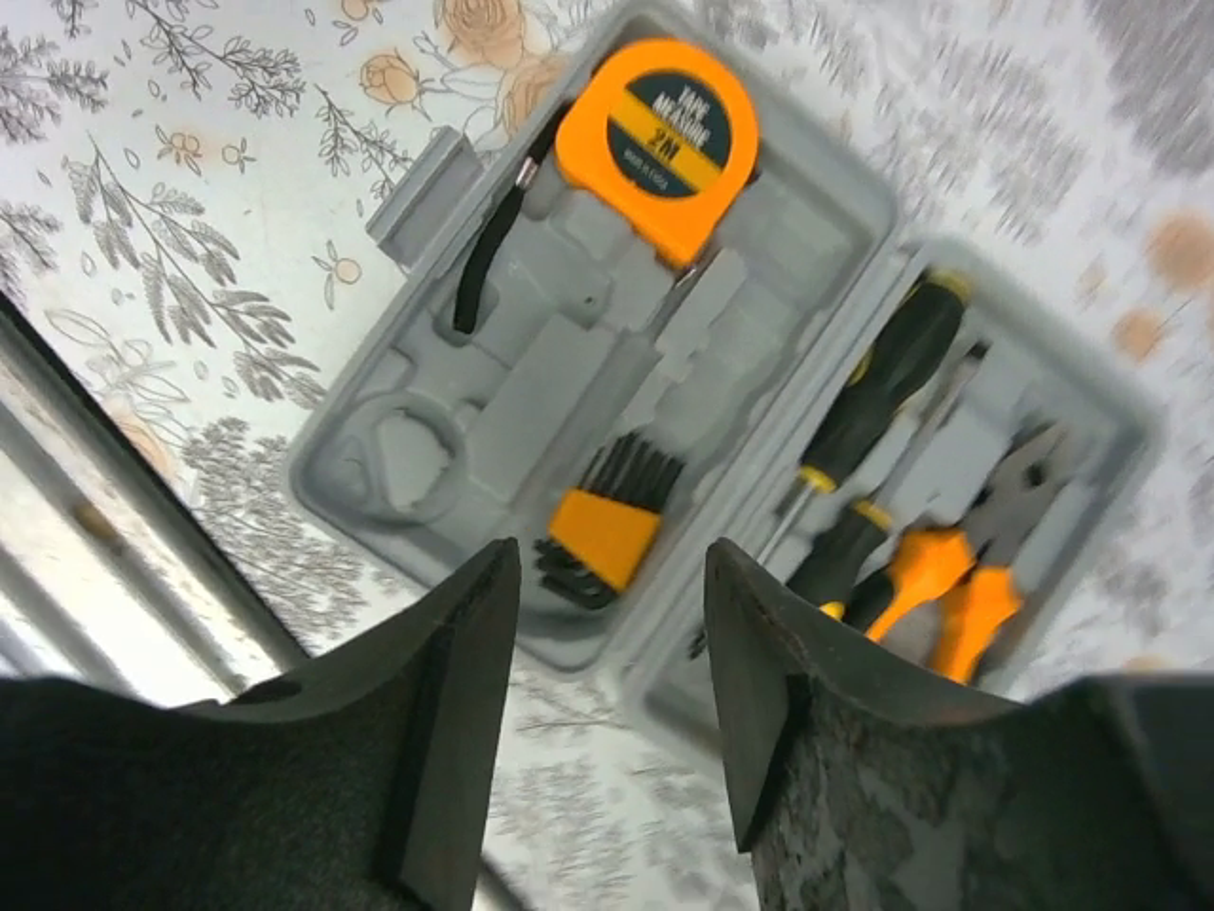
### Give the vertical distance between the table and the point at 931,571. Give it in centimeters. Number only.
2.6

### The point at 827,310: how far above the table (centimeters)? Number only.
2.0

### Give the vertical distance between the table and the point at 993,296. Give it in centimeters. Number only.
2.2

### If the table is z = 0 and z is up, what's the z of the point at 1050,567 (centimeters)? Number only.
1.8

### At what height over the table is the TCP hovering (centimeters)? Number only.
11.4

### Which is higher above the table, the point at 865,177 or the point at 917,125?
point at 865,177

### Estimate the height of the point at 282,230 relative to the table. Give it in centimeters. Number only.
0.0

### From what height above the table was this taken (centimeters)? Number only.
26.2

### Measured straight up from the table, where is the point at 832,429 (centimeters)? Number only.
2.3

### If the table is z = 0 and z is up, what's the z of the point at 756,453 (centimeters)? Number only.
2.2

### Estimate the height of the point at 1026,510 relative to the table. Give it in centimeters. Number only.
2.2

